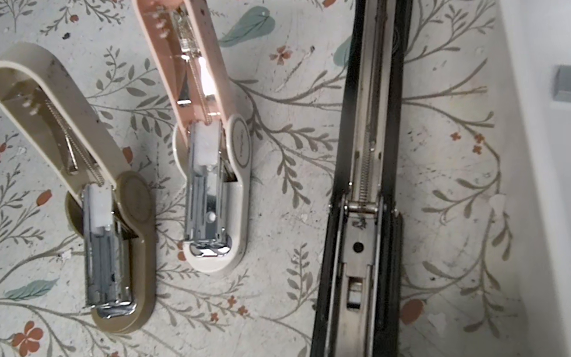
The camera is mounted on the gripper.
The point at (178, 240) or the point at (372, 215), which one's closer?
point at (372, 215)
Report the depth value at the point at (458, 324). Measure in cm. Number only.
14.3
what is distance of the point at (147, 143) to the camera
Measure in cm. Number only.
21.3
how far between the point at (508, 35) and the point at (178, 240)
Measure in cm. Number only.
15.2
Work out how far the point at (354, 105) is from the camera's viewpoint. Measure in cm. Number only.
15.9
